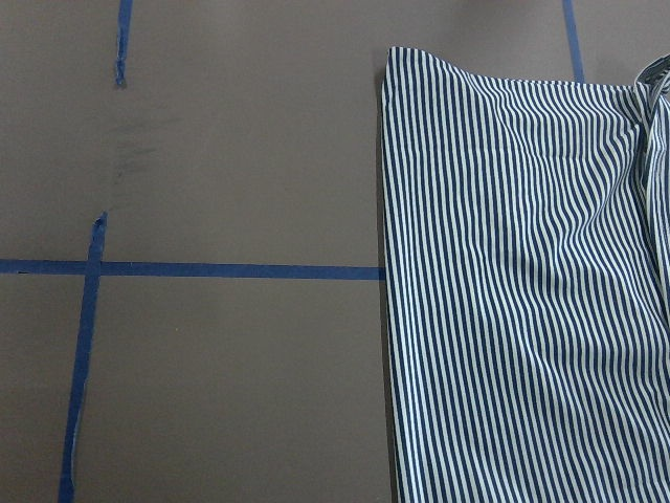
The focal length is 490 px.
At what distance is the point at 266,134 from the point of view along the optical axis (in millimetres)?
388

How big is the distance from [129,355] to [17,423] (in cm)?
7.9

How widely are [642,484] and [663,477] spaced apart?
0.018 m

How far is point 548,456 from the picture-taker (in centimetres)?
35.0

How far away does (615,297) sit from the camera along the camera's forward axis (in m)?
0.385

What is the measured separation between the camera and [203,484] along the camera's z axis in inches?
12.59

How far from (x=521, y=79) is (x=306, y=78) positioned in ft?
0.632

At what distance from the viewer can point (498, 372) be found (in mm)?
361

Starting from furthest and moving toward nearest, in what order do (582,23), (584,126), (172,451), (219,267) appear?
1. (582,23)
2. (584,126)
3. (219,267)
4. (172,451)

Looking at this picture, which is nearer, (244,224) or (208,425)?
(208,425)

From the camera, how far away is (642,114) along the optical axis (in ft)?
1.395

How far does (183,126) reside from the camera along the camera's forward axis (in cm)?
38.1

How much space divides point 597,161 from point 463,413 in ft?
0.797

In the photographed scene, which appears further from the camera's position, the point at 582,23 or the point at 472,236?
the point at 582,23

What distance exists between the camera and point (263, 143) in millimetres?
386

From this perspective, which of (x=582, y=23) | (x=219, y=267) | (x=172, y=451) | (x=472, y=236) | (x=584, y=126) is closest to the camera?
(x=172, y=451)

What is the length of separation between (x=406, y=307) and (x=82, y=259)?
23.7 centimetres

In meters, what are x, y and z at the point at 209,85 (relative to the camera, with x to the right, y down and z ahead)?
(-0.101, -0.136, 0.393)

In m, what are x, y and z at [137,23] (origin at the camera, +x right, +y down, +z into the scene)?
(-0.162, -0.189, 0.399)

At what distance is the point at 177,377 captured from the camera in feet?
1.097

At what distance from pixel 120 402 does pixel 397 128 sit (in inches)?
11.47

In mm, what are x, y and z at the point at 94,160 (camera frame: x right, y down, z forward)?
(-181, -70, 365)

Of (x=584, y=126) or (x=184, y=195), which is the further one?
(x=584, y=126)
